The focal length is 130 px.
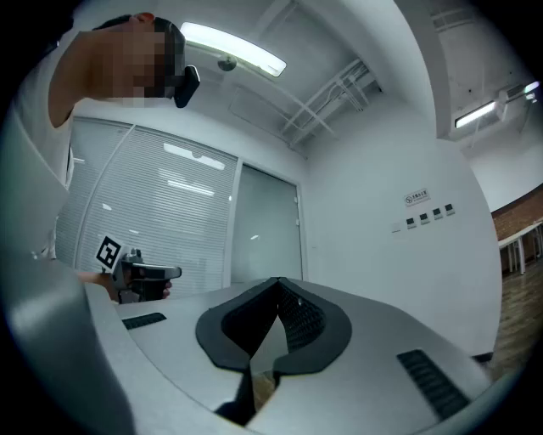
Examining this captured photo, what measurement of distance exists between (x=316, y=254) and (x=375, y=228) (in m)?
0.802

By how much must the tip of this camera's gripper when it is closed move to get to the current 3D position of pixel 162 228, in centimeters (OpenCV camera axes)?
(-82.6, 4.6, 67.6)

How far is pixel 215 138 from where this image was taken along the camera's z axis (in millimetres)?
1266

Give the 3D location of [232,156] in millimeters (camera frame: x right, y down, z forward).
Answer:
(-465, -651, 1329)

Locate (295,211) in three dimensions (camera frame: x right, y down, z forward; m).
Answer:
(0.298, -0.050, 1.711)

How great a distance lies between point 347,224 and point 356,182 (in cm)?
51.5

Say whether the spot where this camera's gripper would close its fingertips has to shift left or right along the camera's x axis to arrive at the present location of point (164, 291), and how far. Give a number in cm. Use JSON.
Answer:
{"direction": "left", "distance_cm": 23.1}

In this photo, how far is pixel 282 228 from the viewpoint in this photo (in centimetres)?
149.8

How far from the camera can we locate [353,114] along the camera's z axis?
147.0 cm

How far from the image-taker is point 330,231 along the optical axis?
1.507 m

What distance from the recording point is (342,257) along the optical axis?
4.237 feet

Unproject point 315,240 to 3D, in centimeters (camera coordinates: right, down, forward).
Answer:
(57.0, 35.6, 169.2)

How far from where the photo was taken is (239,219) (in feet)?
4.068

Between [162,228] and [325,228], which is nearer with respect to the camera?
[162,228]

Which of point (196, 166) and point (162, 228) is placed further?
point (196, 166)

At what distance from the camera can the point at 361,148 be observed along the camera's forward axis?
133.6 centimetres

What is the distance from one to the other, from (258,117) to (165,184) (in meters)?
1.780

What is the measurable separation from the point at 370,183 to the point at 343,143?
0.798 m

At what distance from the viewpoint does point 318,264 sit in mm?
1524

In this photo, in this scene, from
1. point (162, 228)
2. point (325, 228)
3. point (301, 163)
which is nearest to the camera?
point (162, 228)

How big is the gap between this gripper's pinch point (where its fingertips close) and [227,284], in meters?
1.057

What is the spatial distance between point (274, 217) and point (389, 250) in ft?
4.016

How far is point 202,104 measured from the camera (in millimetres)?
1270

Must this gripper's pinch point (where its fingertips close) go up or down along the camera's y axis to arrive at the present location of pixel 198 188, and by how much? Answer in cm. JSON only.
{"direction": "up", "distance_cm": 29.0}

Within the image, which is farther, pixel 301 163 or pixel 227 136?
pixel 301 163

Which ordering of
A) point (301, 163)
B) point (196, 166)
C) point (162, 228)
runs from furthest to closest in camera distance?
point (301, 163)
point (196, 166)
point (162, 228)

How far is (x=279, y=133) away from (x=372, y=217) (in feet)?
6.225
